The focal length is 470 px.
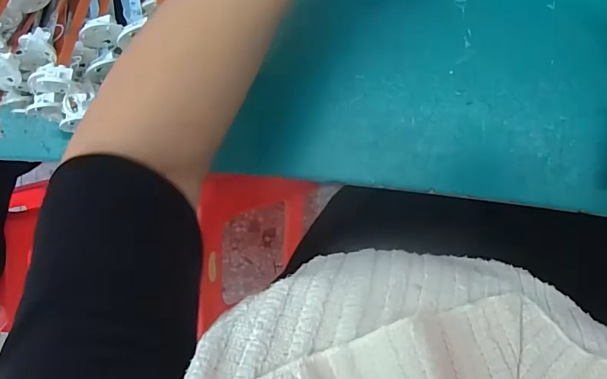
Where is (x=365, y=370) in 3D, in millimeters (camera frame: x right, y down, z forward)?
(24, 73, 181)

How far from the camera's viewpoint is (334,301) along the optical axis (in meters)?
0.213

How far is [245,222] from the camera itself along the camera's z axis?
1.184m

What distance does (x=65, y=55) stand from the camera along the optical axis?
337mm

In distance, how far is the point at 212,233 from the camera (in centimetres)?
73.4

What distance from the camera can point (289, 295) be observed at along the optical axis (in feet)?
0.707

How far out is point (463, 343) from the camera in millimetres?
208

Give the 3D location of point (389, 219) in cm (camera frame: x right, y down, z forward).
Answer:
(9.6, 3.3, 51.8)

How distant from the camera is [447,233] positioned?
1.640ft

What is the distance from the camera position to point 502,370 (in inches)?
7.82

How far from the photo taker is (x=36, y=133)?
0.468 metres
